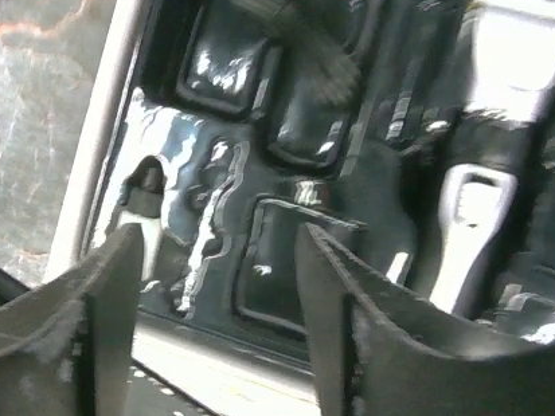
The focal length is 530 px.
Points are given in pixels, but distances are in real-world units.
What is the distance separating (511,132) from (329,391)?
16.3 cm

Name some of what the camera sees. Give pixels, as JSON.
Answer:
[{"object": "coiled black cable", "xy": [300, 22]}]

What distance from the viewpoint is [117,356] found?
0.108 metres

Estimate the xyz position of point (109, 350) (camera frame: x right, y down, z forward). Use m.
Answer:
(-0.032, 0.027, 0.101)

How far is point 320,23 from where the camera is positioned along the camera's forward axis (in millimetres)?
235

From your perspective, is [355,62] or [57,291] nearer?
[57,291]

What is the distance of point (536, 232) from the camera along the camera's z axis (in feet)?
0.758

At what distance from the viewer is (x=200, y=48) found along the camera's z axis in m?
0.260

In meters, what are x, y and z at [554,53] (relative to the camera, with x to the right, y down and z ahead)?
(0.116, -0.066, 0.227)

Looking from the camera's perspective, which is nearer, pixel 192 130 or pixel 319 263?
pixel 319 263

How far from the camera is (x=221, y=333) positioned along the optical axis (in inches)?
9.53

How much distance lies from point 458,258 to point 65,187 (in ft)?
0.688

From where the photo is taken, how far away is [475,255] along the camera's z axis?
0.232 m

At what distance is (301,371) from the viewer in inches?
9.47

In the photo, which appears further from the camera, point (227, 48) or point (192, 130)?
point (227, 48)

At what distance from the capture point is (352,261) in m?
0.117

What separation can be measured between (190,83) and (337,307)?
0.643 feet

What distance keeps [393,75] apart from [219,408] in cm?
20.2
